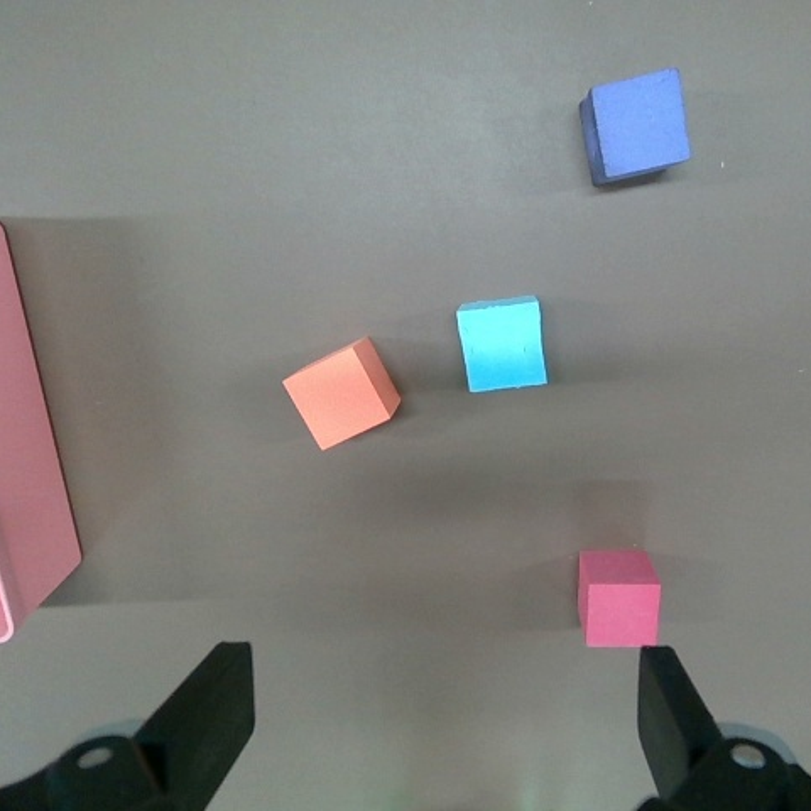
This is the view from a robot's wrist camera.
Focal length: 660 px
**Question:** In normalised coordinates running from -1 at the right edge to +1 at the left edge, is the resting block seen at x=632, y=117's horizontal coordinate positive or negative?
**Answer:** negative

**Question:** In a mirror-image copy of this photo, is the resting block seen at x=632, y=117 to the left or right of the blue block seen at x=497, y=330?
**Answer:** left

